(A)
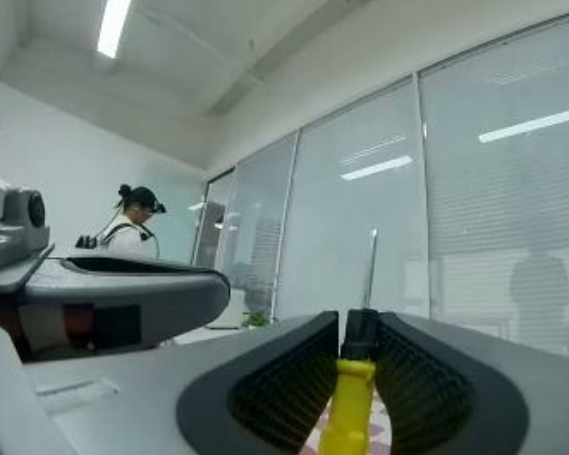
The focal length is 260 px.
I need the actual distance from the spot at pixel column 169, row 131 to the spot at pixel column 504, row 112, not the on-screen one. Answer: 3.72 m
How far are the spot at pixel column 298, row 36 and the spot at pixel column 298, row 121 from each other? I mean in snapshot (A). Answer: 1.07 m
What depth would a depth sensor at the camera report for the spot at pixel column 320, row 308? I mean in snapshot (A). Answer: 1.41 m
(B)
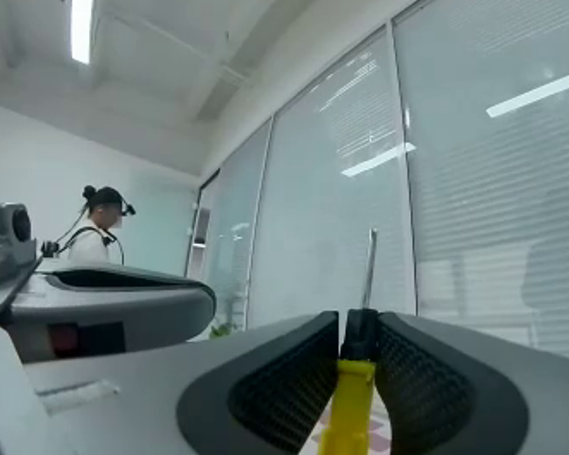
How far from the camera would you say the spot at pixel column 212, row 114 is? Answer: 3.60 m
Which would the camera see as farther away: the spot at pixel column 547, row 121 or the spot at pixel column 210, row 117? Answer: The spot at pixel column 210, row 117
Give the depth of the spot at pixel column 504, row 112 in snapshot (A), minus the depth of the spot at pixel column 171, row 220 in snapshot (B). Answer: -2.51 m
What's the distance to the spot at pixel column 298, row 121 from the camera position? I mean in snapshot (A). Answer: 2.03 m
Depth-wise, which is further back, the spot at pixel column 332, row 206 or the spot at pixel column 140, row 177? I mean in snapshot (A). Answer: The spot at pixel column 140, row 177
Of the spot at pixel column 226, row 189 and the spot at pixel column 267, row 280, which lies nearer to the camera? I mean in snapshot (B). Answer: The spot at pixel column 267, row 280
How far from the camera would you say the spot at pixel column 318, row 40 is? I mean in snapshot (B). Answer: 1.48 m
